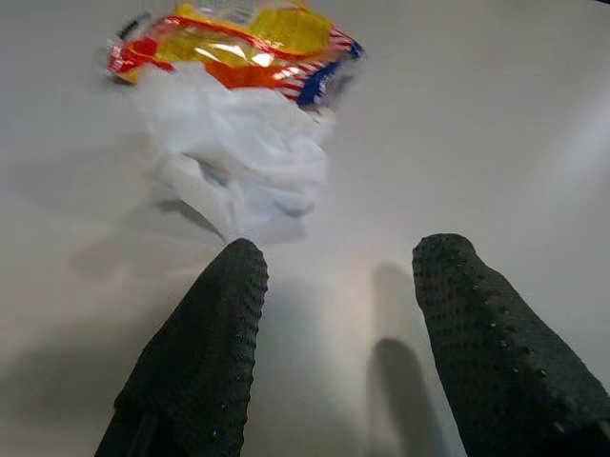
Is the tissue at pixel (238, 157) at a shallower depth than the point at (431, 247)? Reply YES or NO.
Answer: NO
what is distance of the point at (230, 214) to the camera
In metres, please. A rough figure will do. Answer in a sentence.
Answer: The estimated depth of the point at (230, 214) from the camera is 0.13 m.
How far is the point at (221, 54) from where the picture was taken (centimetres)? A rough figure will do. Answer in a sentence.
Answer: Measured from the camera, the point at (221, 54) is 20 cm away.
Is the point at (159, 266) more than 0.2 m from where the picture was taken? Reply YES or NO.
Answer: NO
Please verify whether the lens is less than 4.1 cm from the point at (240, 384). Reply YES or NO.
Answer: NO
